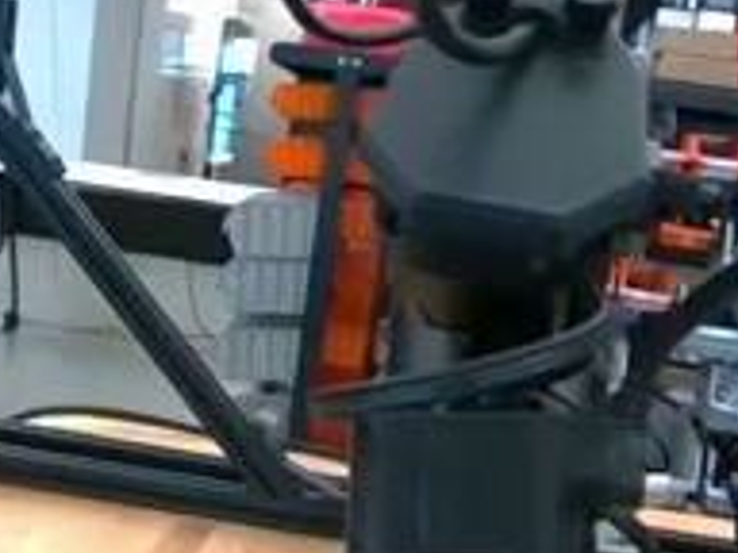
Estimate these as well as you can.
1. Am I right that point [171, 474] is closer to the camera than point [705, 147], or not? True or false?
true
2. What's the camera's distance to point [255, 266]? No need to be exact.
2.9 metres from the camera.
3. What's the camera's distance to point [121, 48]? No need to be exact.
Looks like 4.7 metres.
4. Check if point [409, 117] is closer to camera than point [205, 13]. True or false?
true
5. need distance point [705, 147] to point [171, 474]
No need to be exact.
Roughly 1.8 metres.
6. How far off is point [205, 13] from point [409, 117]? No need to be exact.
Looks like 4.6 metres.
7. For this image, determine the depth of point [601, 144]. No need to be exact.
The camera is 0.3 metres from point [601, 144].
